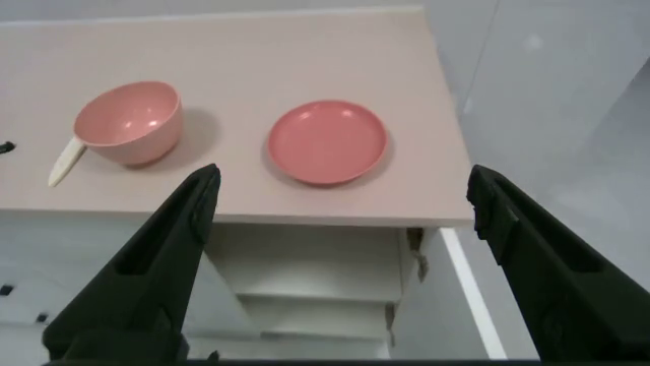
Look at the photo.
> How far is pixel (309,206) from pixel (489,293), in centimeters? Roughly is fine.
92 centimeters
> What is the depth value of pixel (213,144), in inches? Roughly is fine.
20 inches
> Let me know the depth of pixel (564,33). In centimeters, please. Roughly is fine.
79 centimeters
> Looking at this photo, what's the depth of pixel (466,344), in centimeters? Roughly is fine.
37 centimeters
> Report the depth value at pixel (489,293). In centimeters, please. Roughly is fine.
106 centimeters
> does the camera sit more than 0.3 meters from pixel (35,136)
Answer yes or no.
Yes
